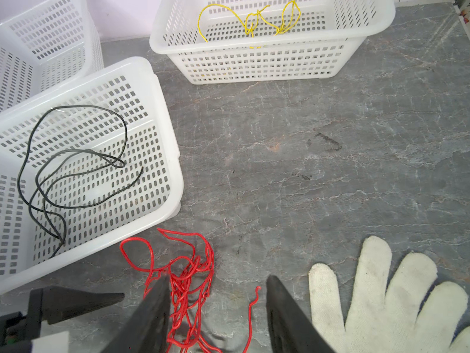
If I rotate the picture 90 degrees clockwise, is the gripper above or below the white glove?
(a) above (b) below

(a) above

With respect to the white glove, does a leftward slide of the gripper in the camera image move it toward it or away from it?
(a) away from it (b) toward it

(a) away from it

